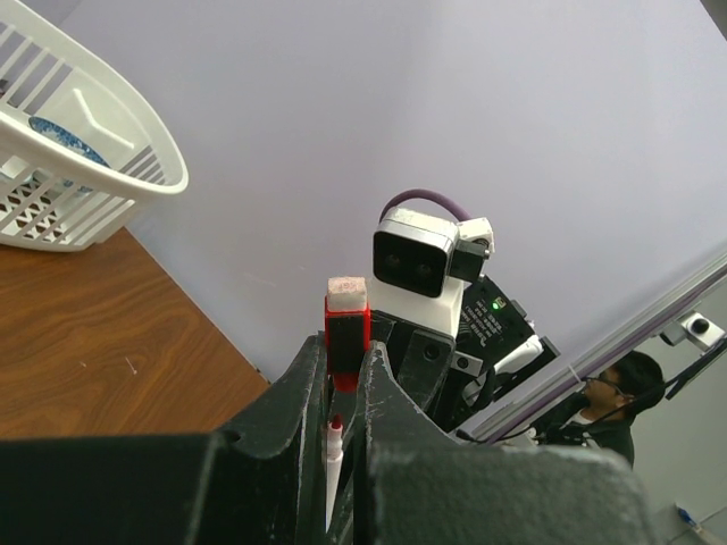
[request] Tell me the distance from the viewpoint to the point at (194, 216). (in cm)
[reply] Somewhere near 79.8 cm.
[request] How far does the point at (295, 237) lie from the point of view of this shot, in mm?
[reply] The depth is 793 mm.
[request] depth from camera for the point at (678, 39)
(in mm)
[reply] Close to 692 mm.
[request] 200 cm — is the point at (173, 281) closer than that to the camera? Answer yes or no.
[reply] Yes
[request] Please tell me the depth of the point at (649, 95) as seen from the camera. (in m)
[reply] Roughly 0.710 m.
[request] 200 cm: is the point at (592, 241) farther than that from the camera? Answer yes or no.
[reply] No
